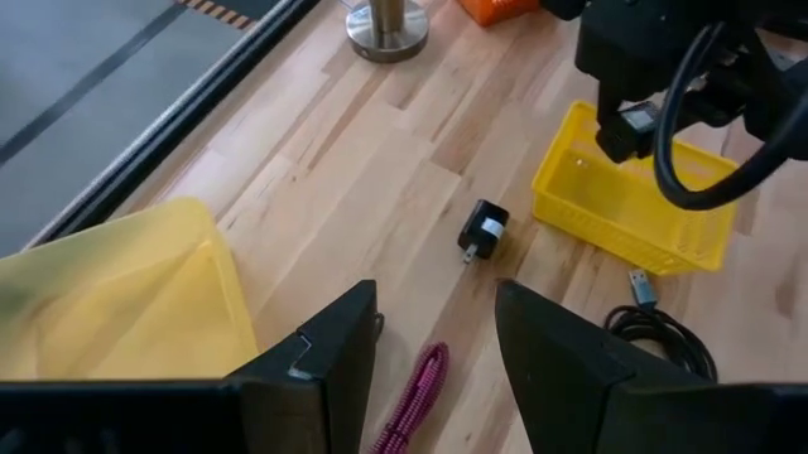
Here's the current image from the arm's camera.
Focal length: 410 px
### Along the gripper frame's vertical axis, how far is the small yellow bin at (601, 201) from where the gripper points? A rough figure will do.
It's 6 cm down in the gripper's frame.

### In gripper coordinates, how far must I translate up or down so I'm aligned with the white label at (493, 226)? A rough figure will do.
It's 6 cm down.

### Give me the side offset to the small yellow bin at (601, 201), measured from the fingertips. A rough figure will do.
I'd say 18 cm to the right.

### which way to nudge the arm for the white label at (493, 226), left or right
Should be right.

